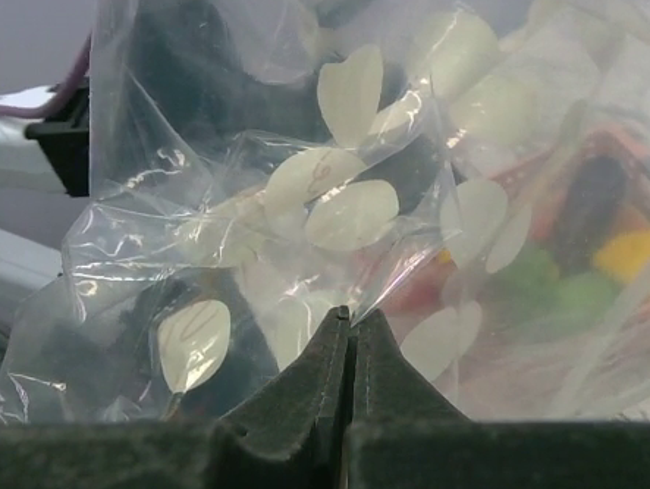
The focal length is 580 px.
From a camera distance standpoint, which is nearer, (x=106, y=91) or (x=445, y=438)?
(x=445, y=438)

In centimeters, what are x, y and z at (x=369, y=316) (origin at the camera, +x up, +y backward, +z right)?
(-1.7, -13.4, 1.0)

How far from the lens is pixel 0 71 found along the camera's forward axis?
708mm

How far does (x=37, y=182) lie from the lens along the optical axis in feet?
1.365

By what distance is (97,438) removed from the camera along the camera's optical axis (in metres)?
0.034

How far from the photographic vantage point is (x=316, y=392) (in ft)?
0.292

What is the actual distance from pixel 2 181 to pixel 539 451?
1.505 ft

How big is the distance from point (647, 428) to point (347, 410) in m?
0.060

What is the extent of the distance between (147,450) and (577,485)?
0.024 meters

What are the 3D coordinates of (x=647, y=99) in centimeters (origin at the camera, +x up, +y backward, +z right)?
(7.2, -26.6, 15.8)

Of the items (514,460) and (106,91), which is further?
(106,91)

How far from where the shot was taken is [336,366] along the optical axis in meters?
0.101

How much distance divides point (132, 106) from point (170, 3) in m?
0.044

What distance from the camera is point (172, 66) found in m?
0.238

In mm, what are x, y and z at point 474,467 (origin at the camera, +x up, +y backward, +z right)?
(-12, -30, 8)

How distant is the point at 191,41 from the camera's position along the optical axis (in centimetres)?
23.7

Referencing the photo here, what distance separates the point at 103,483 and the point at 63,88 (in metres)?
0.417

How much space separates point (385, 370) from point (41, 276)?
1.627 feet

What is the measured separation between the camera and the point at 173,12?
0.775 feet

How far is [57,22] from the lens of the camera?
0.690m

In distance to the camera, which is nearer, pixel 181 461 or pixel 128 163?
pixel 181 461
